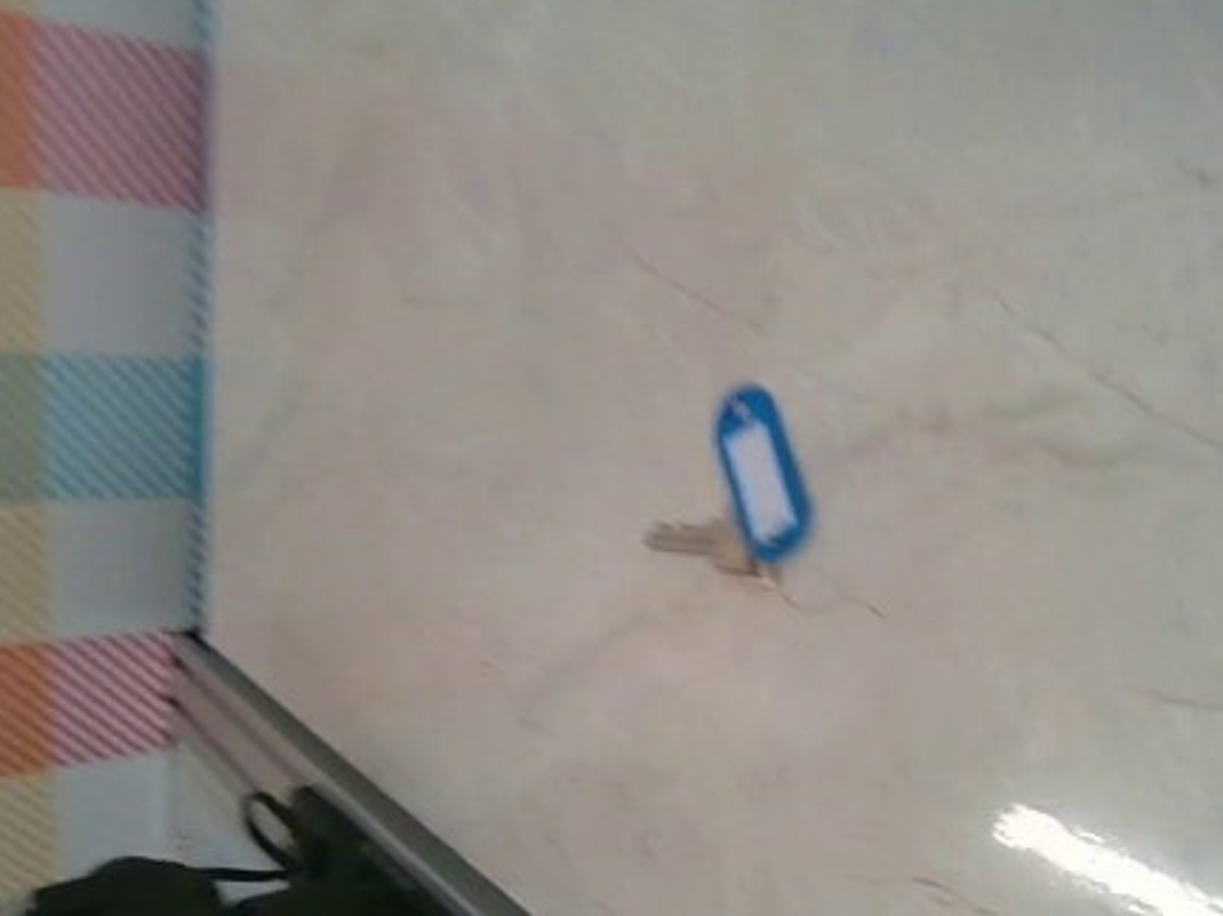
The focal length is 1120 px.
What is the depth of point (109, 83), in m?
0.617
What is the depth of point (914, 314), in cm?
25.9
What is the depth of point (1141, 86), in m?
0.213
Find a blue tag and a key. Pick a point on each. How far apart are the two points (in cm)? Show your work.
Blue tag: pixel (760, 470), depth ≈ 30.0 cm
Key: pixel (718, 541), depth ≈ 31.6 cm
Difference in the image plane ≈ 2.0 cm
Depth difference = 31.6 - 30.0 = 1.6 cm
Total distance = √(difference in the image plane² + depth difference²) = √(2.0² + 1.6²) = 2.6 cm
